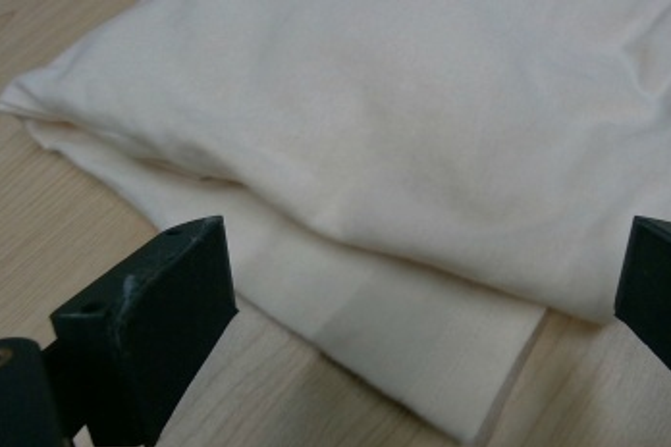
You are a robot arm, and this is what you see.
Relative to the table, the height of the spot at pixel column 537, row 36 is 0.00 metres.
